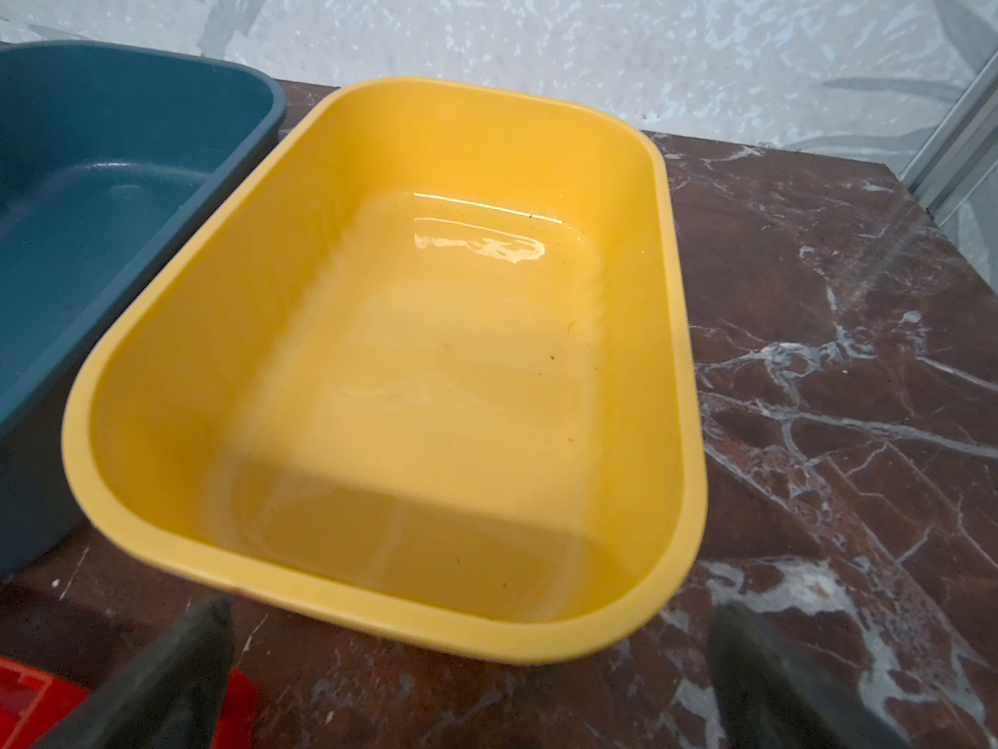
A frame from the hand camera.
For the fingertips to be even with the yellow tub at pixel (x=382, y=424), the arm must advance 10.0 cm.
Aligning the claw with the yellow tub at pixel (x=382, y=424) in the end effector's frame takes 3.4 cm to the left and 2.7 cm down.
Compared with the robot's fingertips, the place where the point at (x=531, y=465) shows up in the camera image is higher.
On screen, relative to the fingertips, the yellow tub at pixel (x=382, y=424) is higher.
